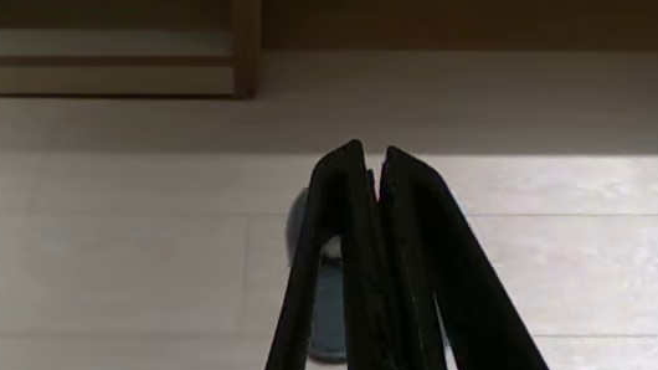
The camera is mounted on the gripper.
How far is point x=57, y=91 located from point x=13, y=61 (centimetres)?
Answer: about 7.6 centimeters
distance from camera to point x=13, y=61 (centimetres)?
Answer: about 116.4 centimeters
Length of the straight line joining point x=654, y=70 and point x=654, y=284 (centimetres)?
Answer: about 47.4 centimeters
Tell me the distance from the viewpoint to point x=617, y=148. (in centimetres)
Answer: about 117.0 centimeters
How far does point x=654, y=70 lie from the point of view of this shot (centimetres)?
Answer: about 131.6 centimeters
